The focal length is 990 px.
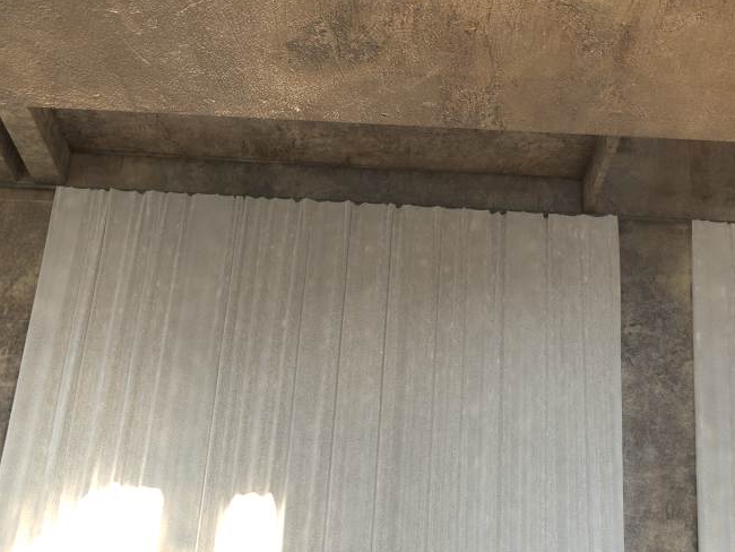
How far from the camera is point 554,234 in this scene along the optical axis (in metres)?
13.7

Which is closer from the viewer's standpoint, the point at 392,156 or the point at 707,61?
the point at 707,61

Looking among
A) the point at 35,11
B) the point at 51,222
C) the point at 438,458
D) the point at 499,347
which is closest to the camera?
the point at 35,11

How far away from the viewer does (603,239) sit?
45.0ft

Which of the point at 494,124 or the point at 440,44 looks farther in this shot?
the point at 494,124

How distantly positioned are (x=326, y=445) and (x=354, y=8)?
341 inches

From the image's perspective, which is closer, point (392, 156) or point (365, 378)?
point (365, 378)

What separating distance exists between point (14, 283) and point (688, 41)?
36.5 feet

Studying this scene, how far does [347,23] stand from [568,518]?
28.9 ft

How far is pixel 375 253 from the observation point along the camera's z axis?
13.6 meters

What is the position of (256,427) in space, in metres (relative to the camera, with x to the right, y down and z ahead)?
(-1.40, 1.87, 12.33)

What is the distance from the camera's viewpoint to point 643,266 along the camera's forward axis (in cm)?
1370

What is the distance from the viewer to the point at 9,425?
12.3 metres

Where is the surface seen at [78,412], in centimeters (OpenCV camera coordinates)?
(-366, 170, 1242)

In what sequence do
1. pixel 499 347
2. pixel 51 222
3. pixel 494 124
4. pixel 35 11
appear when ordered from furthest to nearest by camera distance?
pixel 51 222 > pixel 499 347 > pixel 494 124 > pixel 35 11

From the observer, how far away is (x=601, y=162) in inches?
520

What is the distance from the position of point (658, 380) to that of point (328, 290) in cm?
444

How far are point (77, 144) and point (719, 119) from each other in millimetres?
11321

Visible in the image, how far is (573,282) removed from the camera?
13.4 m

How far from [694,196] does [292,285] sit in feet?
18.7

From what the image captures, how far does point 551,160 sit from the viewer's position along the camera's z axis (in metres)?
14.1

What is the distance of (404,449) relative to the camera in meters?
12.2

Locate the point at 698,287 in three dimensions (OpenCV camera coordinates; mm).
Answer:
(4330, 174, 13354)
